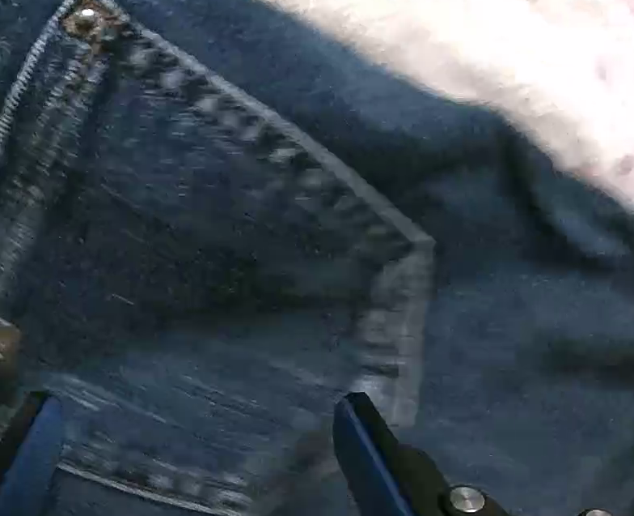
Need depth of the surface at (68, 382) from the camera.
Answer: That's 11.5 centimetres.
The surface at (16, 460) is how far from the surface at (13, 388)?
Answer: Roughly 4.5 centimetres.
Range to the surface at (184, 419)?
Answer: Looks like 12.2 centimetres.
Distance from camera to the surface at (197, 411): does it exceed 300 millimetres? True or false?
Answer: false
